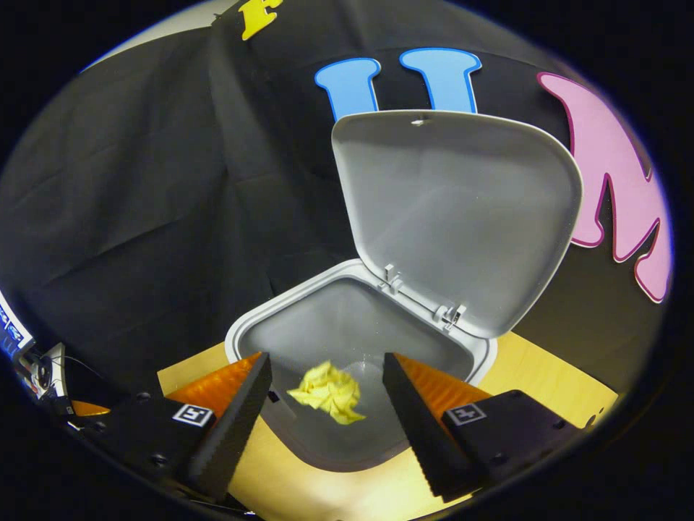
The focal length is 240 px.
Operator: Need depth of the spot at (260, 106) from the camera. (in cm)
Robot: Close to 51.3 cm.
Operator: From the camera, how far is the spot at (363, 273)? (in cm)
Robot: I'd say 33.2 cm.
Operator: camera to the spot at (212, 231) distance pls
(in cm)
Robot: The camera is 65.1 cm from the spot at (212, 231).
Operator: i need the depth for the spot at (223, 126)
(in cm)
Robot: 48.9 cm or so.
Operator: Of the spot at (453, 239) and the spot at (287, 138), which lies nearer to the camera?
Robot: The nearer one is the spot at (453, 239).
Operator: What distance separates the spot at (151, 226) from the camera? (in cm)
Robot: The camera is 52.2 cm from the spot at (151, 226).
